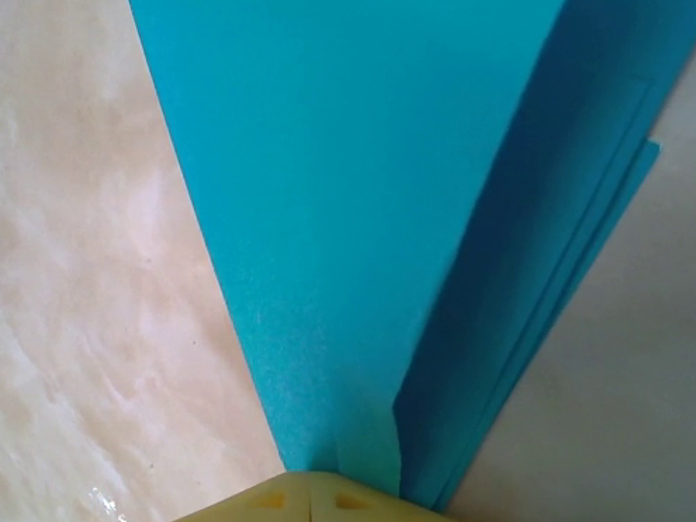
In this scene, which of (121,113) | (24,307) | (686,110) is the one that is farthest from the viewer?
(24,307)

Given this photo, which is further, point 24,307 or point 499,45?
point 24,307

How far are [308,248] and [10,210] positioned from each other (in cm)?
9.9

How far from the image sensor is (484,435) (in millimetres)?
72

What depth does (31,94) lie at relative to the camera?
124mm

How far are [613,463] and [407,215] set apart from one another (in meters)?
0.038

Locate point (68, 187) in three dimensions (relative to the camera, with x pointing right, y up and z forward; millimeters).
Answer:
(-63, 16, 121)

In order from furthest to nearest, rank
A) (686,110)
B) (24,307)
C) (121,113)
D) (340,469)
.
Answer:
1. (24,307)
2. (121,113)
3. (340,469)
4. (686,110)

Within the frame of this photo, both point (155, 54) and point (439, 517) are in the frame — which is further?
point (155, 54)

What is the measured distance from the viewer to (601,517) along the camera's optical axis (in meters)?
0.065

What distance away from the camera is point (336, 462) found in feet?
0.278

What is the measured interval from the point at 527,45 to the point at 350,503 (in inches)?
2.48

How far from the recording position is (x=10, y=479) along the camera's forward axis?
0.166 metres

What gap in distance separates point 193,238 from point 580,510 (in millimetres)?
73

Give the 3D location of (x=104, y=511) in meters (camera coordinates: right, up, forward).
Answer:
(-0.062, -0.064, 0.133)

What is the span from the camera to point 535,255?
0.065 meters

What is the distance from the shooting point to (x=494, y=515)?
0.073m

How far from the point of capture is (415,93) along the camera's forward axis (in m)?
0.070

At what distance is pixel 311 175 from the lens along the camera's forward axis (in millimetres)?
81

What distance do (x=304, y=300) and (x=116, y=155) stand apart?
0.176 ft

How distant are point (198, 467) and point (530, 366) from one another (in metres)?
0.072

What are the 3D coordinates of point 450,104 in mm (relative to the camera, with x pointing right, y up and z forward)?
(12, 19, 68)
